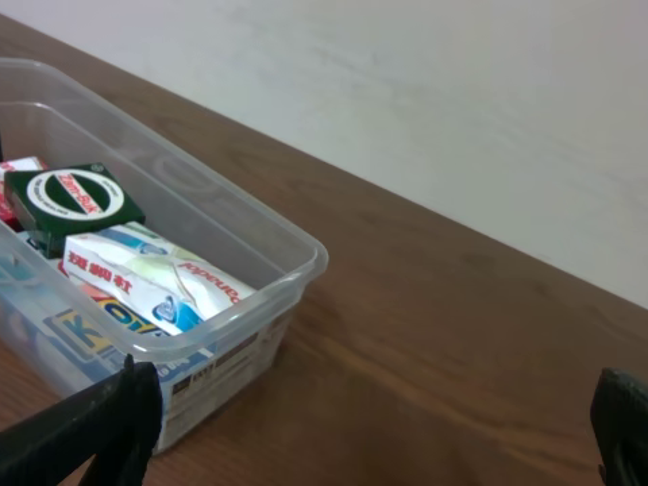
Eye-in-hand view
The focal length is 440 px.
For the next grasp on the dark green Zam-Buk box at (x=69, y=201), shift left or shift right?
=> Left
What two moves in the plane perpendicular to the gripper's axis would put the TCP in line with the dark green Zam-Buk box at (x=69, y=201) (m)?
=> Left 0.208 meters, down 0.027 meters
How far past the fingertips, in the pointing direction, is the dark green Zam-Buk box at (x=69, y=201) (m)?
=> 0.204 meters
